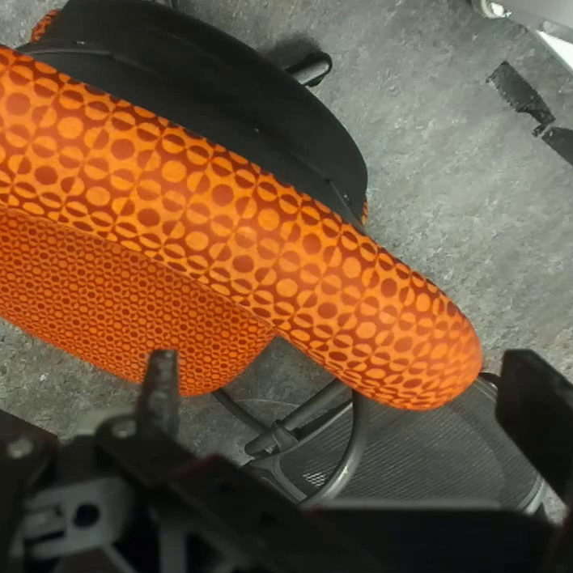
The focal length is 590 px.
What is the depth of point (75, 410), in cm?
165.5
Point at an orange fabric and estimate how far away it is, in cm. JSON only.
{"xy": [9, 134], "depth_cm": 32.1}
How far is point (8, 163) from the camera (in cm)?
32.8
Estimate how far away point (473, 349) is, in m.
0.41
